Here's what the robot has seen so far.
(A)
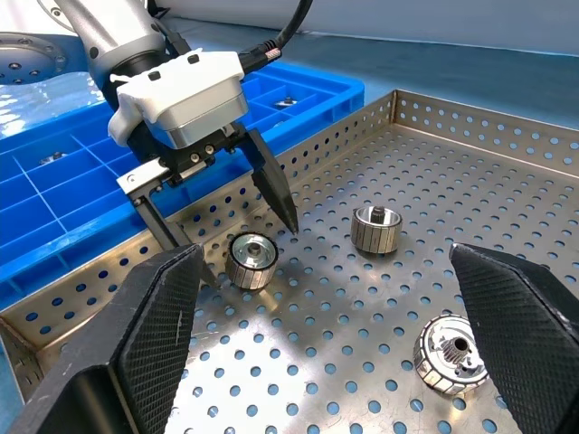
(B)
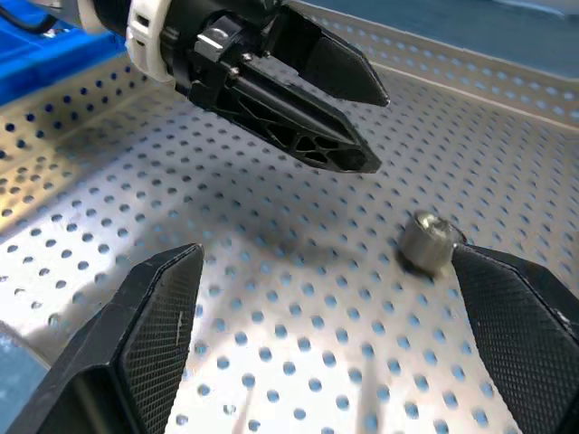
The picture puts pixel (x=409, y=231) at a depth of 223 mm.
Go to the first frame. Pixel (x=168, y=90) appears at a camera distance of 154 mm.
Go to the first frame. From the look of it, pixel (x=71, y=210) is 308 mm from the camera.
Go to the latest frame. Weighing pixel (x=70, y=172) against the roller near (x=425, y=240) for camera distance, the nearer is the roller near (x=425, y=240).
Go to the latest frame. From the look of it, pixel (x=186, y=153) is 278 mm from the camera.
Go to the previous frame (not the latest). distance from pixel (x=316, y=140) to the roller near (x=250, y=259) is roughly 144 mm
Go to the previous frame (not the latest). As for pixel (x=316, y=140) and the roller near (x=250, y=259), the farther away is pixel (x=316, y=140).
